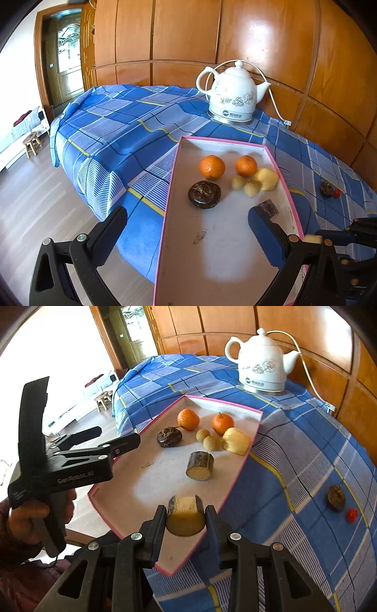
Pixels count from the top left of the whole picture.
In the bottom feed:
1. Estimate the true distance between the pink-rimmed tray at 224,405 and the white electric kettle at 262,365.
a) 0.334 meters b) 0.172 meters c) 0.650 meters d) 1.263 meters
b
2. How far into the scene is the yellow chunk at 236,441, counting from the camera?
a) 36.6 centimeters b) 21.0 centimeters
b
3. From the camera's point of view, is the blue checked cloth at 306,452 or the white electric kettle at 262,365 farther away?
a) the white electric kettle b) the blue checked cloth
a
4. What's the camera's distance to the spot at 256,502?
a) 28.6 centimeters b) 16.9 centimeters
b
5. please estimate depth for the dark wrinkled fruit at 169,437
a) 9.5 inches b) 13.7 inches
a
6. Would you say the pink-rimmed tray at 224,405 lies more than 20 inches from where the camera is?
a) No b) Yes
a
